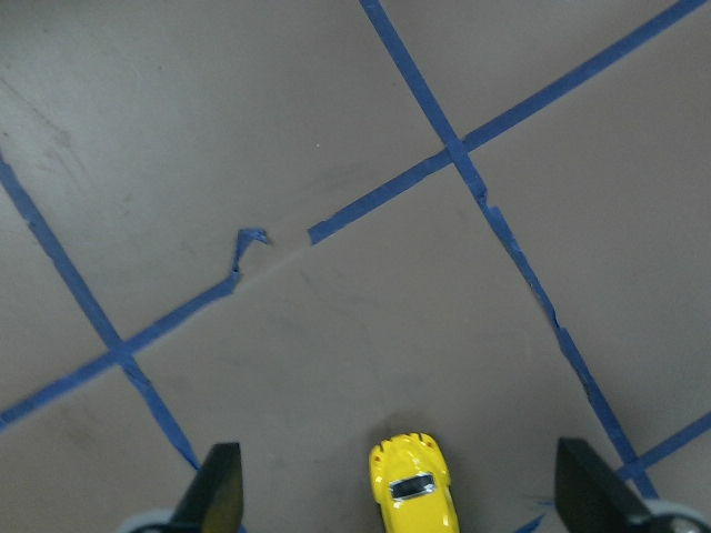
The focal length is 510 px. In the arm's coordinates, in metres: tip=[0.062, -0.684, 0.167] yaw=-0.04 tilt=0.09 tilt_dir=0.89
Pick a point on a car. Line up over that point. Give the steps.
Car: pixel (411, 480)
Going straight down, the gripper lands at: (364, 354)
Gap right in the picture ≈ 0.025 m
Gap up in the picture ≈ -0.069 m
Picture right, in the arm's axes = (cos(yaw), sin(yaw)) = (cos(-0.04), sin(-0.04)) = (0.999, -0.040)
Picture up, in the arm's axes = (-sin(yaw), cos(yaw)) = (0.040, 0.999)
Move = gap right · picture right + gap up · picture up = 0.025 · (0.999, -0.040) + (-0.069) · (0.040, 0.999) = (0.022, -0.070) m
Target = tip + move = (0.062, -0.684) + (0.022, -0.070) = (0.084, -0.754) m
Distance to move = √(0.022² + (-0.070)²) = 0.073 m
Lined up before moving (within 0.02 m)? 0.073 ≥ 0.02, so no
